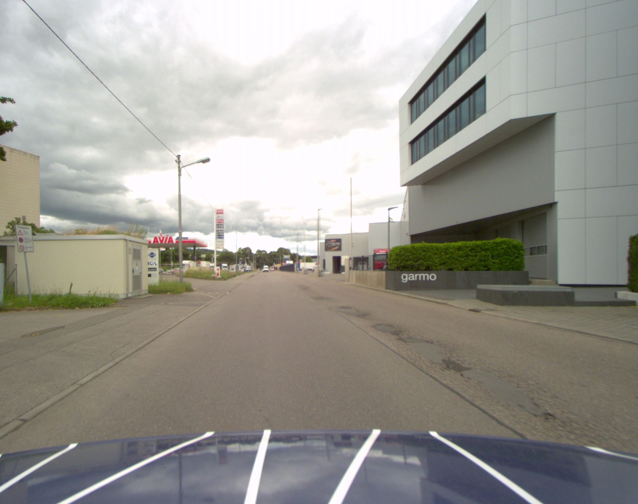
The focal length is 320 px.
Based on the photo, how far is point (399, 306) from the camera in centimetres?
1313

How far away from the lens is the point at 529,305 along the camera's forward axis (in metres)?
11.8

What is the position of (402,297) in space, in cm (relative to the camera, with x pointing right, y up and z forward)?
(380, -226, 1632)

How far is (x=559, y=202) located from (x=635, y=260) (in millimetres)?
6660

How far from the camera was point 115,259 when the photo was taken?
12.9m

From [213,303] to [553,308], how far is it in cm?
1270

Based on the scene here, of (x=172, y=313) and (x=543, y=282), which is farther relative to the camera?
(x=543, y=282)

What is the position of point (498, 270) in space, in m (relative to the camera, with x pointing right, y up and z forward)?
(8.73, -1.01, 17.88)

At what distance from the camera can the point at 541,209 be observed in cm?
1925

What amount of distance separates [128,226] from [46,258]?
3.64 meters

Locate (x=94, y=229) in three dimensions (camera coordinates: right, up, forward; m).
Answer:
(-10.30, 1.03, 13.34)

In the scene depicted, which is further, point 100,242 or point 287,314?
point 100,242

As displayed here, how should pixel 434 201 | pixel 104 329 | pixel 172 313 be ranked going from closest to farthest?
pixel 104 329
pixel 172 313
pixel 434 201

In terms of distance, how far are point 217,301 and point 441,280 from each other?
38.6ft

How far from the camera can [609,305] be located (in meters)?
11.4

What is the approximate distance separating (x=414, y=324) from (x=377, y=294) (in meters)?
9.44

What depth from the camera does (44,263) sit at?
1234 centimetres

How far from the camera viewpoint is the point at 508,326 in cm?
916

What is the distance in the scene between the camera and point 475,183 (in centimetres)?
2354

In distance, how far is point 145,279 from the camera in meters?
15.4

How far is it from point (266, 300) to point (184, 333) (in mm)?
8105

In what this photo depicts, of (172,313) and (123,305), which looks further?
(123,305)

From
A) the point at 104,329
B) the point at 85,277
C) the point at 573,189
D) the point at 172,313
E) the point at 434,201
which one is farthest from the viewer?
the point at 434,201
